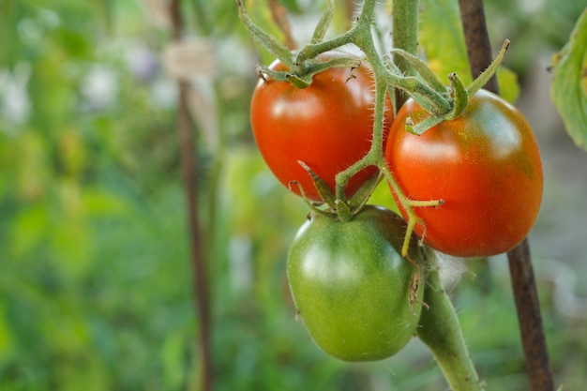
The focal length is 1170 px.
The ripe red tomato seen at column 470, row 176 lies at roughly three hundred ninety-three millimetres from the camera.
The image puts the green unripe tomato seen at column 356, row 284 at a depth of four hundred sixteen millimetres.
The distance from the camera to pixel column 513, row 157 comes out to three hundred ninety-four millimetres.
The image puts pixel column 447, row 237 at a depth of four hundred six millimetres.
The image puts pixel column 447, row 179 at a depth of three hundred ninety-five millimetres.
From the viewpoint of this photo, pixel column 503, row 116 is three hundred ninety-six millimetres away.
